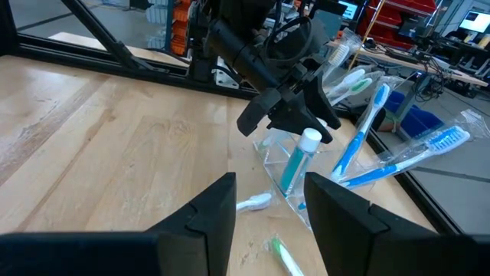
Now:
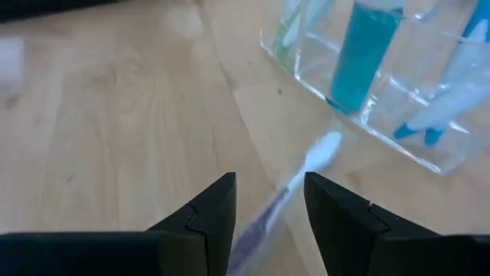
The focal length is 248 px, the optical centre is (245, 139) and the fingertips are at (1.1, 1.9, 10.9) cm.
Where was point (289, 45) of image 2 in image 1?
[266, 145]
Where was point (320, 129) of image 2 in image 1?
[263, 191]
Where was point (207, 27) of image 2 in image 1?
[228, 122]
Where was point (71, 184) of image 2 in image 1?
[131, 168]
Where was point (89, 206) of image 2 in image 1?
[137, 182]
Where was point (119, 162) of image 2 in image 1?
[158, 168]
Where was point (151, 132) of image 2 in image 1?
[179, 161]
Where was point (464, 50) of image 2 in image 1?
[330, 175]
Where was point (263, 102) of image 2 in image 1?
[241, 169]
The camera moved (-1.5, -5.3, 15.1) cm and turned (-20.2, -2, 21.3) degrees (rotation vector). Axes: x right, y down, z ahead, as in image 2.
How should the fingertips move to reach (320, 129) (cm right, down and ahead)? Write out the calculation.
Same point in image 1: (263, 191)
Lens distortion: small
Corrected for the turn = (263, 191) rotated by (20.2, 2, -21.3) degrees = (273, 93)
Parallax in x = 273 - 320 = -47 px
Pixels from centre = 273 - 245 = 28 px
Depth = (focal length * move right - pixels from centre * move ahead) / parallax = (248 * (-1.5) - 28 * 15.1) / (-47) = (-372 - 422.8) / (-47) = -794.8 / (-47) = 16.9 cm
Right of the camera = (x - centre x) * depth / focal length = (320 - 245) * 16.9 / 248 = 5.1 cm
Down from the camera = (y - centre y) * depth / focal length = (129 - 139) * 16.9 / 248 = -0.7 cm
From the fingertips = (right, down, depth) - fingertips = (5.1, -0.7, 16.9) - (1.1, 1.9, 10.9) = (4.0, -2.6, 6.0) cm
Between the fingers? no
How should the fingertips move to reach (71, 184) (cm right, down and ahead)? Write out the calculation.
Same point in image 1: (131, 168)
Lens distortion: small
Corrected for the turn = (131, 168) rotated by (20.2, 2, -21.3) degrees = (144, 119)
Parallax in x = 144 - 71 = 73 px
Pixels from centre = 144 - 245 = -101 px
Depth = (focal length * move right - pixels from centre * move ahead) / parallax = (248 * (-1.5) - (-101) * 15.1) / 73 = (-372 - (-1525.1)) / 73 = 1153.1 / 73 = 15.8 cm
Right of the camera = (x - centre x) * depth / focal length = (71 - 245) * 15.8 / 248 = -11.1 cm
Down from the camera = (y - centre y) * depth / focal length = (184 - 139) * 15.8 / 248 = 2.9 cm
From the fingertips = (right, down, depth) - fingertips = (-11.1, 2.9, 15.8) - (1.1, 1.9, 10.9) = (-12.2, 1.0, 4.9) cm
Between the fingers? no
